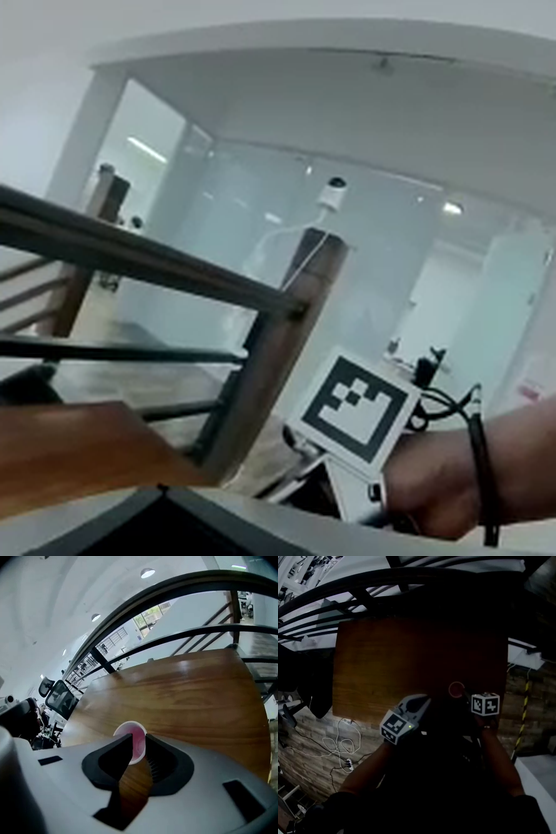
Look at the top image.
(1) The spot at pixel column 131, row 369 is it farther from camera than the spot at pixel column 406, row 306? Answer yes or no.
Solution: no
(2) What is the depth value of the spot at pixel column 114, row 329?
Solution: approx. 11 feet
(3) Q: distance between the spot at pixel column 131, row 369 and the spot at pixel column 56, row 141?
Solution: approx. 7 feet
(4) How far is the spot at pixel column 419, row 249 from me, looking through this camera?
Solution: approx. 10 feet
